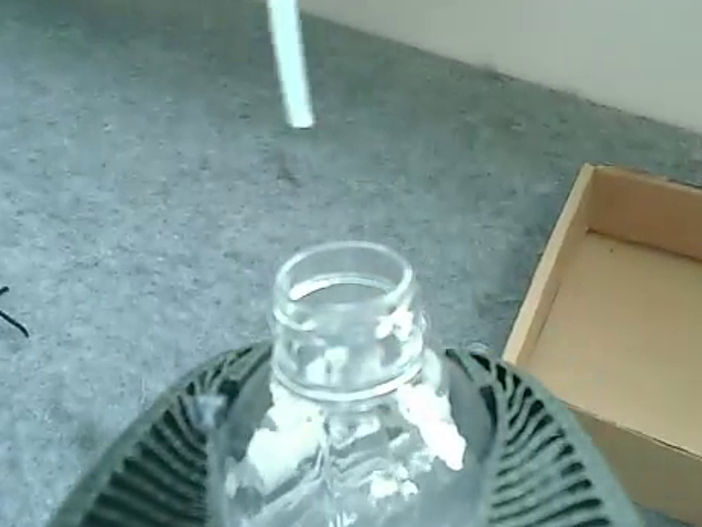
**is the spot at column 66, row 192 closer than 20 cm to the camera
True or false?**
false

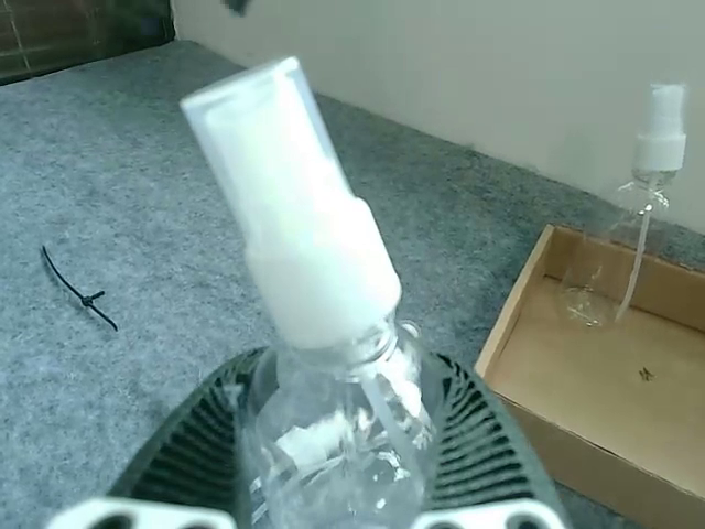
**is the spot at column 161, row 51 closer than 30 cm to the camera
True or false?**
false

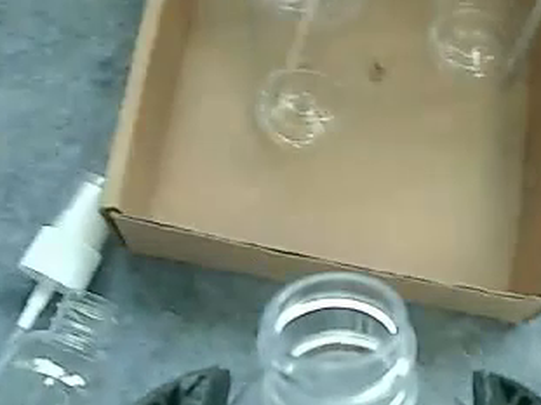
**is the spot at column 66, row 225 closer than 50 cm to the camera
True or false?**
true

